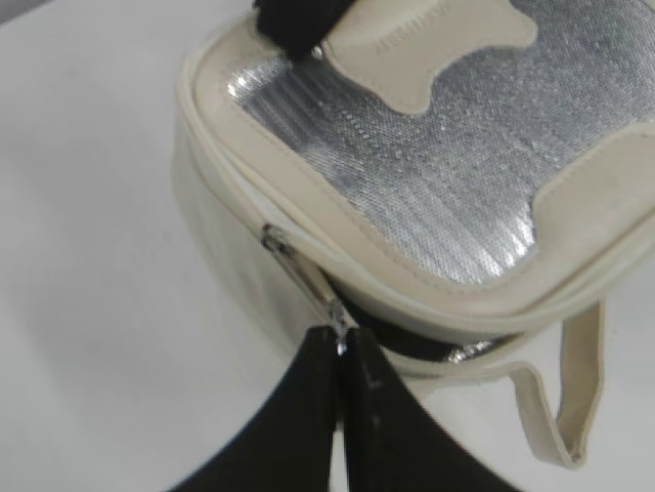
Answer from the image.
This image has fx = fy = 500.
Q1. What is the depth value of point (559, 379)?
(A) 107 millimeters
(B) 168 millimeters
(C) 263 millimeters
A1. C

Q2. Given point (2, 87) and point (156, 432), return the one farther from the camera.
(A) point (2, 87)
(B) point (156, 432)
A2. A

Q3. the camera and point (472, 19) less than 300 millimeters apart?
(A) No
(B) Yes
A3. B

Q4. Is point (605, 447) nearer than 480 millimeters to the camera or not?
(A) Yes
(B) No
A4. A

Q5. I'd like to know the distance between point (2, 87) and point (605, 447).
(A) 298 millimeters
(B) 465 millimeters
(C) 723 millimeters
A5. B

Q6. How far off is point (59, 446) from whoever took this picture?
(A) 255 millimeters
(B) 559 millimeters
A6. A

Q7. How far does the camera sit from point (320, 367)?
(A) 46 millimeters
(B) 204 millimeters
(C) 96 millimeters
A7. C

